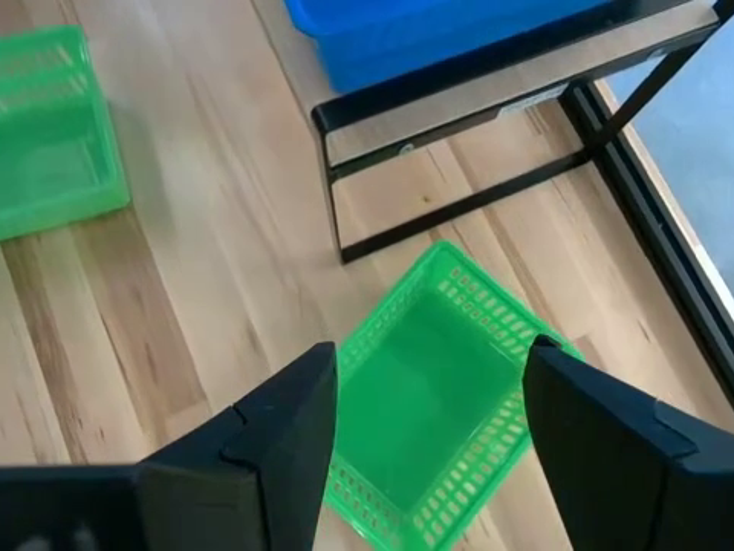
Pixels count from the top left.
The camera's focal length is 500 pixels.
[INFO] viewer distance to the tilted green basket located at column 422, row 389: 328 millimetres
[INFO] the surface at column 34, row 57 camera range: 328 millimetres
[INFO] larger camera distance the surface at column 294, row 221 or the surface at column 707, row 150: The surface at column 707, row 150
[INFO] lens-to-surface at column 409, row 146 distance: 212 millimetres
[INFO] point-to-point distance the surface at column 369, row 89–the surface at column 707, row 150: 1552 millimetres
[INFO] closest to lens, the surface at column 376, row 519 or the surface at column 594, row 527: The surface at column 594, row 527
[INFO] range to the surface at column 369, row 89: 174 millimetres
[INFO] true distance the tilted green basket located at column 422, row 389 to the surface at column 34, row 57: 332 millimetres
